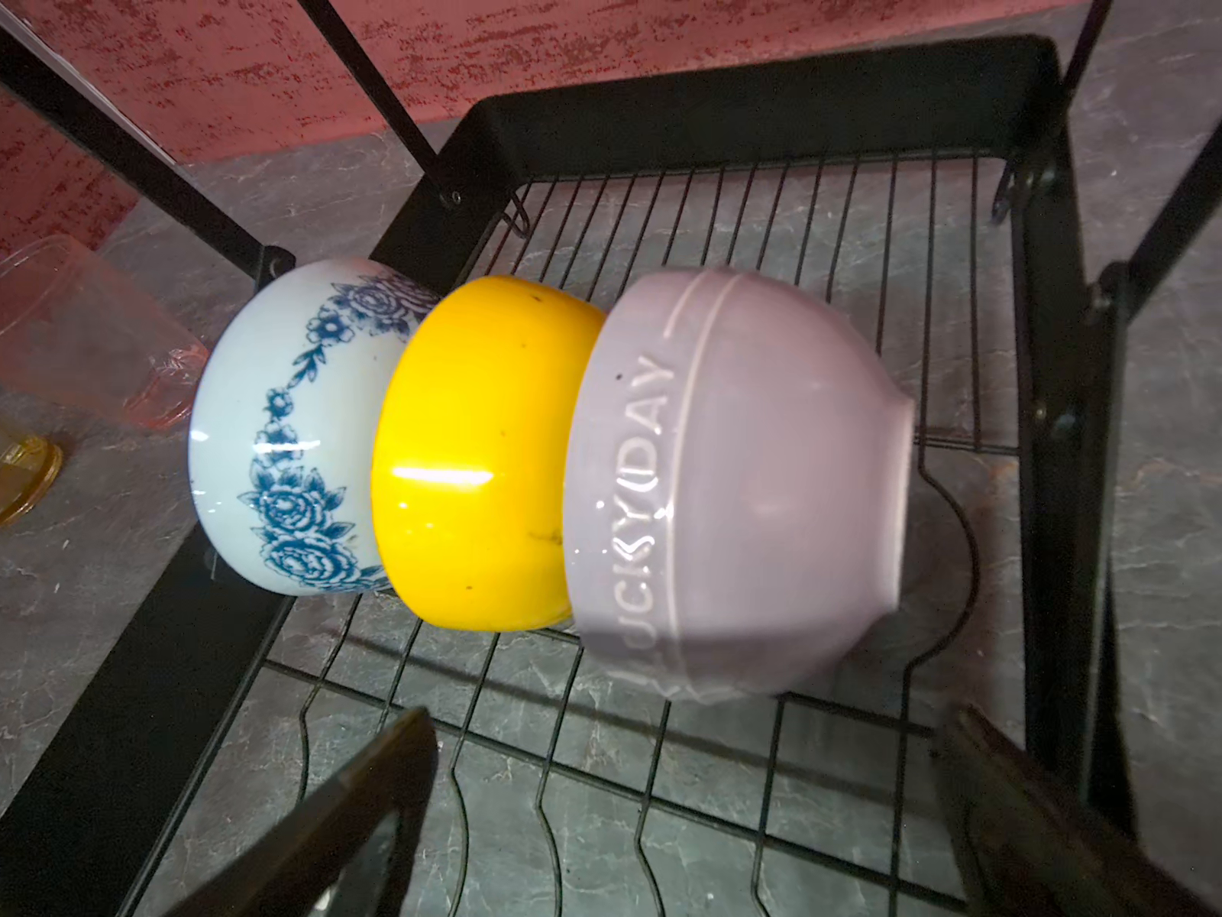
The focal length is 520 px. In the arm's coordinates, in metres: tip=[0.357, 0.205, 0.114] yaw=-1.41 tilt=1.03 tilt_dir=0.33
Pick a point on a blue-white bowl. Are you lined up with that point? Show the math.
Blue-white bowl: pixel (294, 444)
Spot straight below the gripper: (752, 758)
Offset right in the picture ≈ -0.106 m
Offset up in the picture ≈ 0.071 m
Picture right, in the arm's axes = (cos(yaw), sin(yaw)) = (cos(-1.41), sin(-1.41)) = (0.160, -0.987)
Picture up, in the arm's axes = (-sin(yaw), cos(yaw)) = (0.987, 0.160)
Move = offset right * picture right + offset up * picture up = -0.106 * (0.160, -0.987) + 0.071 * (0.987, 0.160) = (0.053, 0.116) m
Goal = tip + move = (0.357, 0.205) + (0.053, 0.116) = (0.410, 0.321) m
Length of the move = sqrt(0.053^2 + 0.116^2) = 0.128 m
Lined up (within 0.02 m)? 0.128 >= 0.02, so no
